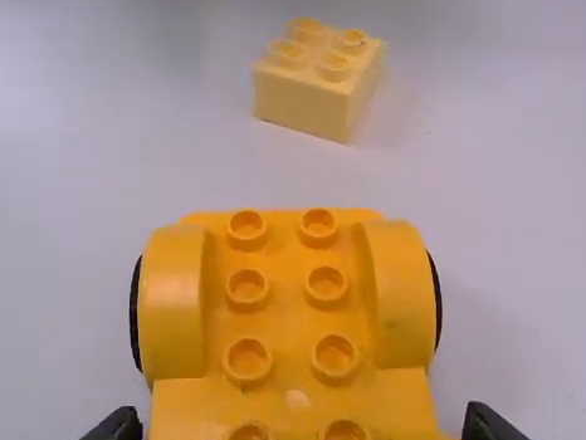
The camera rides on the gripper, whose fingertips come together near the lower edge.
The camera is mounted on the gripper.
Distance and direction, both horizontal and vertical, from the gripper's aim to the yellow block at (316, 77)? right: 0.003 m, then up: 0.055 m
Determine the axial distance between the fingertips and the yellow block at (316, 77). roughly 0.093 m
